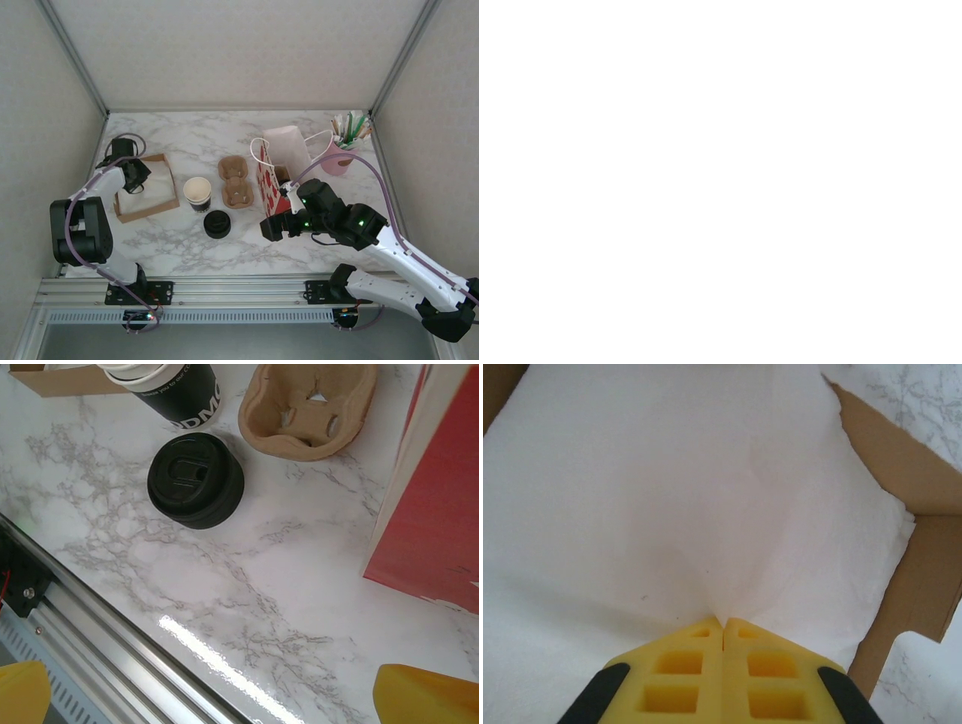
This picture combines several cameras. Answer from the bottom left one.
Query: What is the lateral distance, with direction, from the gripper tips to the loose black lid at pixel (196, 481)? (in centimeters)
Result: 1.5 cm to the left
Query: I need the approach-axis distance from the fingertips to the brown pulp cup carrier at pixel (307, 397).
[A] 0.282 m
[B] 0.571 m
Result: A
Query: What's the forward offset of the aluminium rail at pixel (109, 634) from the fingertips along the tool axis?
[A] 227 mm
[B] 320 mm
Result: A
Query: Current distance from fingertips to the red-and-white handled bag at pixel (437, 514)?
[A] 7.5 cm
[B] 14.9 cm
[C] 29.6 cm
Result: A
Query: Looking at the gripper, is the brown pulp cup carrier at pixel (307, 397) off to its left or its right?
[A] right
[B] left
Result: A
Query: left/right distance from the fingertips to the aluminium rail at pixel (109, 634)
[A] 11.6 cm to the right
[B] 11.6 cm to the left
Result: B
